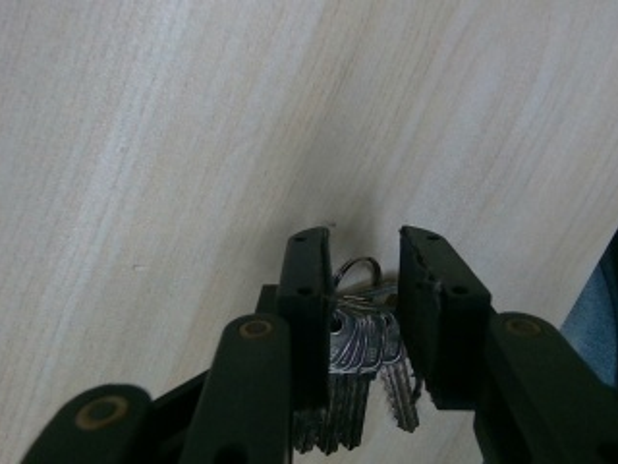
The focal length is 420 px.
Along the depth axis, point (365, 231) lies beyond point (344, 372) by 0.023 m.
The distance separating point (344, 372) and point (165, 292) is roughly 0.056 m.
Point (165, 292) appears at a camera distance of 0.121 m.
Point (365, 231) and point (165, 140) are 0.060 m apart.
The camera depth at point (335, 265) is 0.124 m.
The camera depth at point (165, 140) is 0.112 m.
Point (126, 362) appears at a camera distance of 0.125 m.
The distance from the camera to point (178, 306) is 0.123 m.
